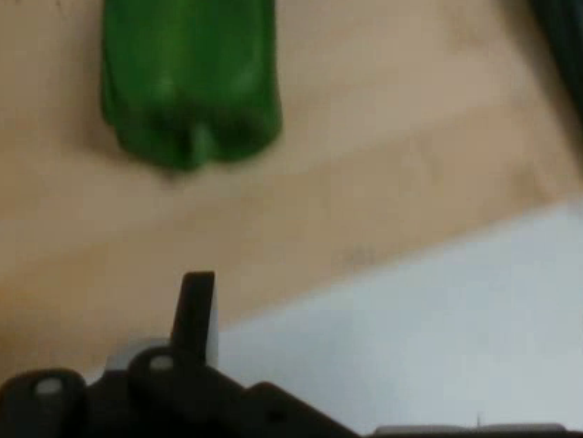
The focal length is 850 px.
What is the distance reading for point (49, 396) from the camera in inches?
4.95

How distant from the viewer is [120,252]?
325 mm

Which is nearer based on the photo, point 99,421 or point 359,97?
point 99,421

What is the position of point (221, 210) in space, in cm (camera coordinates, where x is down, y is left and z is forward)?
(-0.3, 2.7, 33.0)

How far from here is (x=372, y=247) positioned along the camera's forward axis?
1.084ft

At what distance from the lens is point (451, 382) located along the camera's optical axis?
32.6 cm

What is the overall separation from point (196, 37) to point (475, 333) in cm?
15.2

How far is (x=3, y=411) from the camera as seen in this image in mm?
122

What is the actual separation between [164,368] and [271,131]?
0.194 metres

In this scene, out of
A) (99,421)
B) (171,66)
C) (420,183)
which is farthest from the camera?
(420,183)

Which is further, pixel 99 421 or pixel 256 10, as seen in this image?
pixel 256 10

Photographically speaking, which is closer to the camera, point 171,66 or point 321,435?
point 321,435

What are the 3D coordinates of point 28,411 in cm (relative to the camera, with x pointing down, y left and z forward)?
(2.7, 3.7, 12.1)

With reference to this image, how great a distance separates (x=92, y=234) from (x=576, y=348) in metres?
0.189

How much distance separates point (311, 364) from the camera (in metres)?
0.325

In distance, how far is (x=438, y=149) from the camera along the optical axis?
339mm

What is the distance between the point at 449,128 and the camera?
0.341 metres

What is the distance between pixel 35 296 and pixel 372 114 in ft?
0.487

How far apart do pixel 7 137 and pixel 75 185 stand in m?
0.033

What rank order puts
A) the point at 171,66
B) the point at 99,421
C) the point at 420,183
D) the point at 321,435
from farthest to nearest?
1. the point at 420,183
2. the point at 171,66
3. the point at 99,421
4. the point at 321,435

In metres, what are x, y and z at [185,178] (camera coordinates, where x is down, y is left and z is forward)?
(-0.016, 0.042, 0.332)

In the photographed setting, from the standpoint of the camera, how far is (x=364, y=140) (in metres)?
0.339

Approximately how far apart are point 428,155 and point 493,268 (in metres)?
0.050
